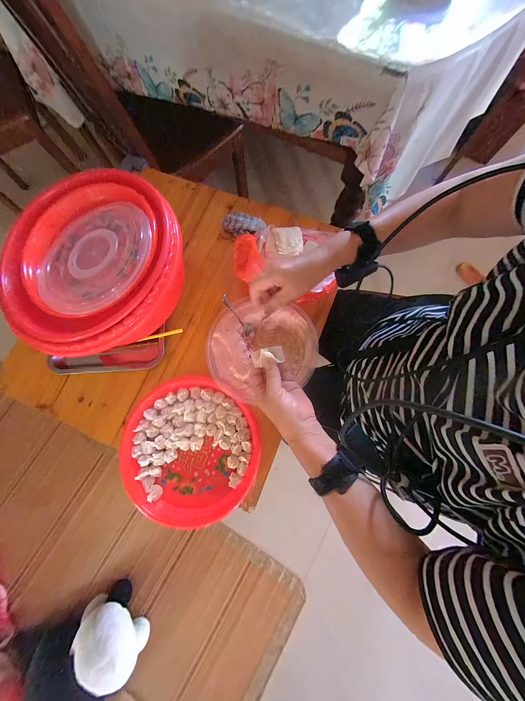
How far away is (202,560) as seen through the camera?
97.7cm

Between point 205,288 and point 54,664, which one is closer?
point 205,288

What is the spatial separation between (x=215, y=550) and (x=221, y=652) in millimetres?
359

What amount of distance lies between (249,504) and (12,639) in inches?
59.43

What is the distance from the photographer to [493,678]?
155mm

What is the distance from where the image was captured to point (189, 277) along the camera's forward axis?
0.554 metres

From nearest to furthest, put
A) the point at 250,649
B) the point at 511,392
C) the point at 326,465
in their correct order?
1. the point at 511,392
2. the point at 326,465
3. the point at 250,649

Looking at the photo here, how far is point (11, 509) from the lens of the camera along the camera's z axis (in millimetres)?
1143

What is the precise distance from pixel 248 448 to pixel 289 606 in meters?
0.976

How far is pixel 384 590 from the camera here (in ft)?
0.791

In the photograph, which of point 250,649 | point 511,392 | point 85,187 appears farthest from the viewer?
point 250,649

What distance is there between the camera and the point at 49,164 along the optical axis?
1.438 m

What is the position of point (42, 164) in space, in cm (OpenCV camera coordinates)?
(-141.9, -119.9, 144.3)

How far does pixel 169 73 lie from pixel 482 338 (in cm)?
94.7

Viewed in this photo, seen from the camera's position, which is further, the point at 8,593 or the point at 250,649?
the point at 8,593

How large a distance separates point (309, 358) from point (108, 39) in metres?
0.981

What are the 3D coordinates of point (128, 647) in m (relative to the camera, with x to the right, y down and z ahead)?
(-0.495, 1.094, 0.824)

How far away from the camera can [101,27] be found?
22.29 inches

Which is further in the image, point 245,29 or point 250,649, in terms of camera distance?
point 250,649

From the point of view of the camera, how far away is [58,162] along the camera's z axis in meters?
1.428

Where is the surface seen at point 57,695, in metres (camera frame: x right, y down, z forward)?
(-0.842, 1.420, 0.919)

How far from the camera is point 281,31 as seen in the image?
0.419 meters

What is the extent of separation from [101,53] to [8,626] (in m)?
2.187
